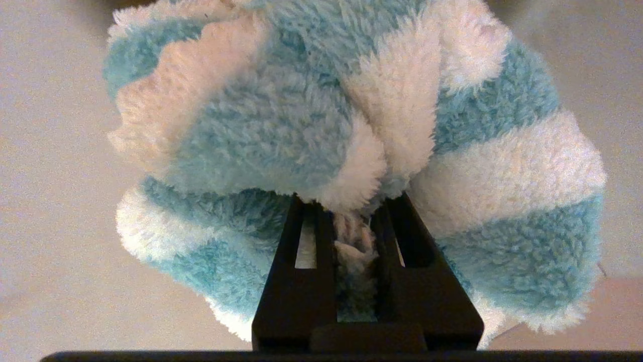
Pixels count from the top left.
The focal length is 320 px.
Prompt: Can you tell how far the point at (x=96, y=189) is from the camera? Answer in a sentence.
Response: The point at (x=96, y=189) appears at a camera distance of 0.267 metres.

